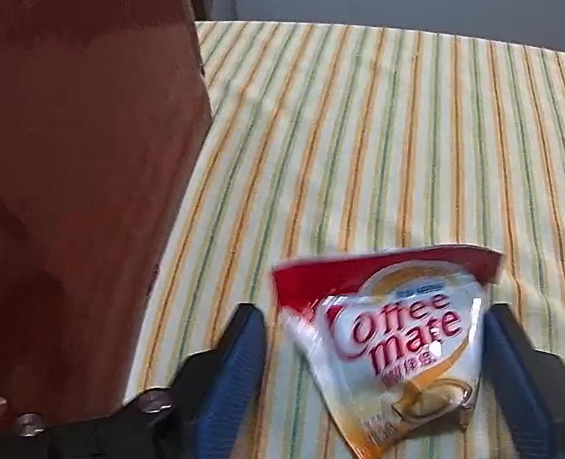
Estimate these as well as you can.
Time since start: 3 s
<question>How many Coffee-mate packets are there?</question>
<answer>One.</answer>
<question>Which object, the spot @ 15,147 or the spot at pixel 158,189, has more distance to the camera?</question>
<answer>the spot at pixel 158,189</answer>
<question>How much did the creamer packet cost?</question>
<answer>Can't tell from the photo.</answer>
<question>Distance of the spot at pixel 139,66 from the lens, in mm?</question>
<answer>115 millimetres</answer>
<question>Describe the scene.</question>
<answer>A small red and white Coffee-mate packet is between the dark and blue gripper fingers, above a cloth with orange, green and yellow stripes. A smooth reddish-brown surface stands on the left, and a grey area is visible at the top.</answer>
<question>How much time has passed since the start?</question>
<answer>3 s.</answer>
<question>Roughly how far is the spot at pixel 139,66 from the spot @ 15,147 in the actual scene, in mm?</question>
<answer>52 millimetres</answer>
